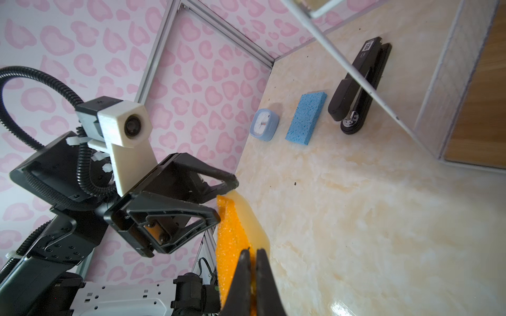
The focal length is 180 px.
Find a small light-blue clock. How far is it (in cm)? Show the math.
Pixel: (266, 120)
Opposite edges: (258, 138), (270, 110)
Span in the image = √((270 − 258)² + (138 − 110)²) = 30 px
Actual span ≈ 8.9 cm
Depth = focal length × actual span / span in the image = 180 × 8.9 / 30 = 53.4 cm
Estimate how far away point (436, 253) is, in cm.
19.5
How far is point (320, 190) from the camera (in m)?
0.35
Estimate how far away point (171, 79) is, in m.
0.64
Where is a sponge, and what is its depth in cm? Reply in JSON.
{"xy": [311, 101], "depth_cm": 42.5}
